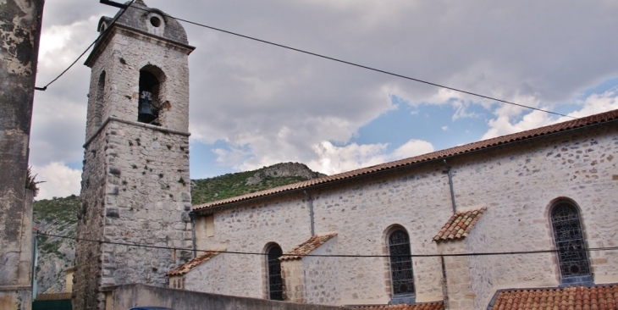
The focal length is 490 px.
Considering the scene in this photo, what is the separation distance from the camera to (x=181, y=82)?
18328mm

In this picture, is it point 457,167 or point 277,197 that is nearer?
point 457,167

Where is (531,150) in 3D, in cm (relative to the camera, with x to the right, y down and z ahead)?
(535, -11, 1173)

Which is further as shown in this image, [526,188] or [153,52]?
[153,52]

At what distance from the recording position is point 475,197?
483 inches

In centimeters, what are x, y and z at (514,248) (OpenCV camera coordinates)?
(486, 222, 1155)

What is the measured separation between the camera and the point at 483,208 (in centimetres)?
1198

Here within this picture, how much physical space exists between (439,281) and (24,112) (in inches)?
403

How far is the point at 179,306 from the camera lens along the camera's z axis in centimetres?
1193

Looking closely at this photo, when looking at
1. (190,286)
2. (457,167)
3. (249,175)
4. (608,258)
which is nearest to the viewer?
(608,258)

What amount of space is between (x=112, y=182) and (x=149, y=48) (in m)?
5.16

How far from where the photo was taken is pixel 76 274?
666 inches

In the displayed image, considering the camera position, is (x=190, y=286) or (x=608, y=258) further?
(x=190, y=286)

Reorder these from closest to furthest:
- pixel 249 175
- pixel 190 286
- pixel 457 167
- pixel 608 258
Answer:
pixel 608 258 → pixel 457 167 → pixel 190 286 → pixel 249 175

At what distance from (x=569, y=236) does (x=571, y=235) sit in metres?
0.07

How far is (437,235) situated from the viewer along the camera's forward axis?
11.3 metres

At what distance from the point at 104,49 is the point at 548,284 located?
16.0 metres

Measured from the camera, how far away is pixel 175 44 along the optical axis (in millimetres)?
18391

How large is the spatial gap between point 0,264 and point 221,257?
41.0 feet

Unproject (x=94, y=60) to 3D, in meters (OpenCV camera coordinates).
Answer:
(-8.20, -3.60, 18.61)

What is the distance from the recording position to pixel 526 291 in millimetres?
11141

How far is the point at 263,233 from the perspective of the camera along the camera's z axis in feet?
53.4

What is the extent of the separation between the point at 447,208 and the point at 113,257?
10.1 m
